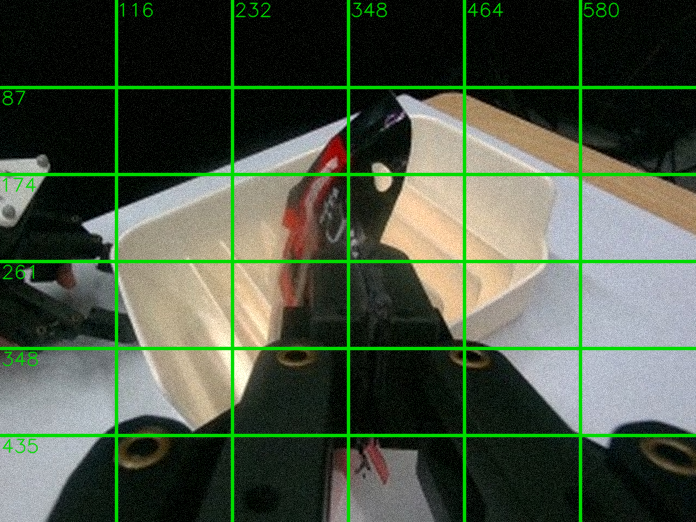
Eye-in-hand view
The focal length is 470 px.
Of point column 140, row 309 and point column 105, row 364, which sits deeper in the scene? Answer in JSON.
{"result": "point column 105, row 364"}
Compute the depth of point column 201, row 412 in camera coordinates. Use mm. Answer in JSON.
{"result_mm": 262}
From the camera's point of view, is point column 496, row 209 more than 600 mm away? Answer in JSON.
{"result": false}
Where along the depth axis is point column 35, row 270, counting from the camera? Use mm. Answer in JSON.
{"result_mm": 326}
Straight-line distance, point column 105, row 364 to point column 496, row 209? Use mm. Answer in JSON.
{"result_mm": 282}
